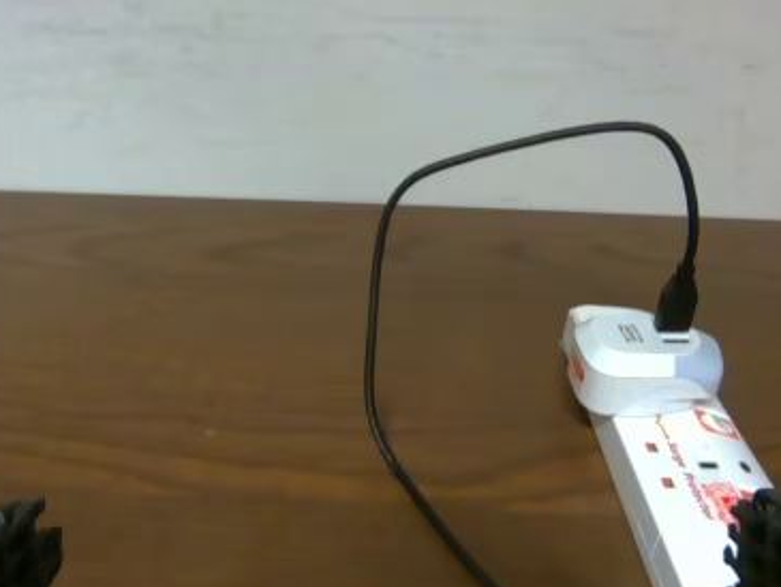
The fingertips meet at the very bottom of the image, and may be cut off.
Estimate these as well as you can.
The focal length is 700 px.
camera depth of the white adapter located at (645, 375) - 327mm
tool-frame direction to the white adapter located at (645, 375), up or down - down
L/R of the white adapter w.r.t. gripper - right
